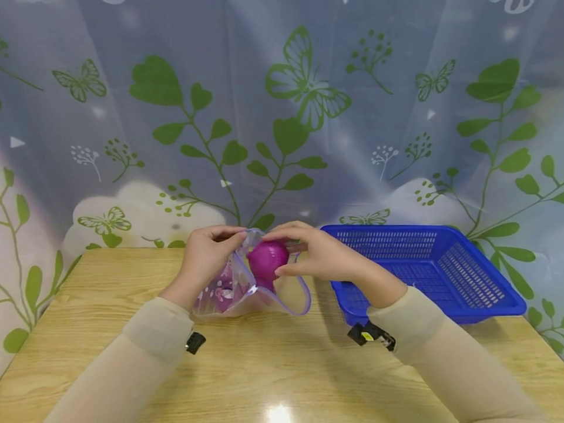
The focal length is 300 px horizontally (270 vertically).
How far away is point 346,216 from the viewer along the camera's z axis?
69.6 centimetres

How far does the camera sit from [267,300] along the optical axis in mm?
480

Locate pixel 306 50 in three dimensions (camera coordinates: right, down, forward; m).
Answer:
(0.037, -0.273, 0.453)

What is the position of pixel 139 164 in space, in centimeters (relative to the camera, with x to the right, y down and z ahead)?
(-27.7, -10.2, 56.4)

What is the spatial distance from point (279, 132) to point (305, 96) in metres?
0.08

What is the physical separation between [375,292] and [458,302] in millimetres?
397

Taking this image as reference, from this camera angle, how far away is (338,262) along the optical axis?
39.8 centimetres

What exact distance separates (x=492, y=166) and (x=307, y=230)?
451mm

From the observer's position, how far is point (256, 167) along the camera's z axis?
585 millimetres

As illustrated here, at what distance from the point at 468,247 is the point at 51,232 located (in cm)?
91.0

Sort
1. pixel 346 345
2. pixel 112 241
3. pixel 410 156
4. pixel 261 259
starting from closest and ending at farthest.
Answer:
pixel 261 259, pixel 346 345, pixel 410 156, pixel 112 241

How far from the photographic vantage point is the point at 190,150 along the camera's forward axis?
0.55 m

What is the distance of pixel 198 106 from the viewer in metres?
0.50

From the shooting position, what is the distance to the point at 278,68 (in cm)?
44.8

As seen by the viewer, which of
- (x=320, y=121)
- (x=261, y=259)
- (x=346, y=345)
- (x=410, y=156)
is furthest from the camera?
(x=410, y=156)

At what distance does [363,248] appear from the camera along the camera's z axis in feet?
2.52

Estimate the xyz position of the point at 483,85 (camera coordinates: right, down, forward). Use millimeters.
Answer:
(364, -254, 548)

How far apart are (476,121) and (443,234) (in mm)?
292

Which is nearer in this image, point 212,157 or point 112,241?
point 212,157

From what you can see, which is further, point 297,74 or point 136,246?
point 136,246

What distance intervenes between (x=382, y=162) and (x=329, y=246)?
0.31 m

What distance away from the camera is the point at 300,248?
1.514ft

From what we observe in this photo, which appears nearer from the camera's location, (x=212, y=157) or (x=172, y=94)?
(x=172, y=94)
